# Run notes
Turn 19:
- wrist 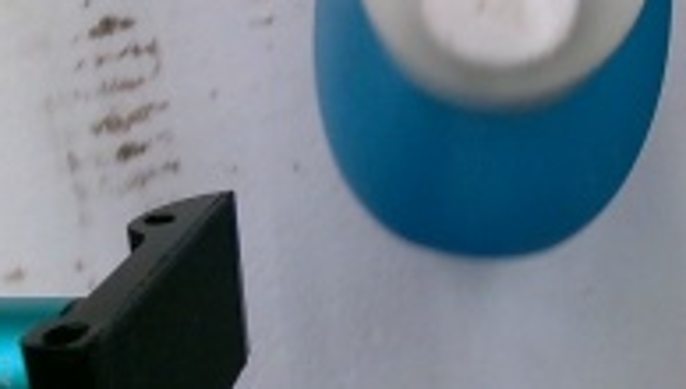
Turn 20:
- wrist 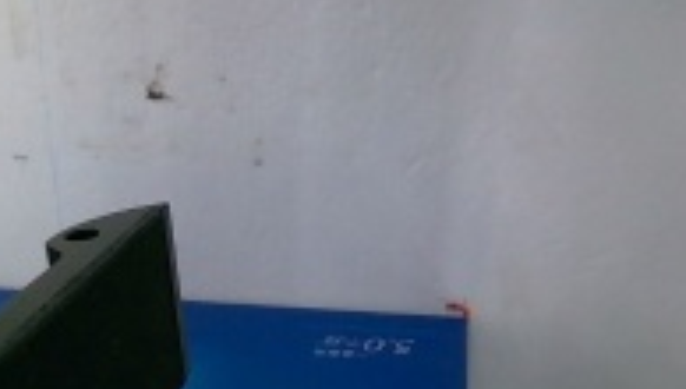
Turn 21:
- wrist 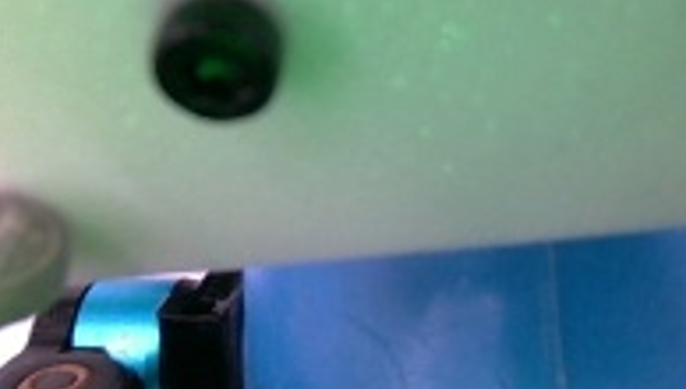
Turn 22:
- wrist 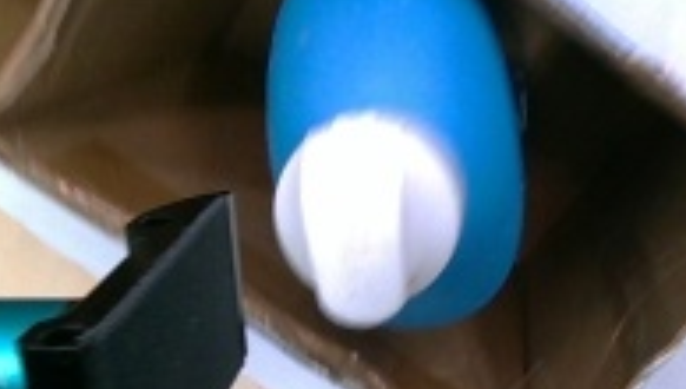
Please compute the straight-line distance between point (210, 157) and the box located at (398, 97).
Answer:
4.1 inches
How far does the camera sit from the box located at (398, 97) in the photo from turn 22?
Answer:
5.6 inches
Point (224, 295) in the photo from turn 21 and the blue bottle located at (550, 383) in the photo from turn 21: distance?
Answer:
1.6 inches
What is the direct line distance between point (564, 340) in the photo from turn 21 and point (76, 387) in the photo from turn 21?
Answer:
1.8 inches
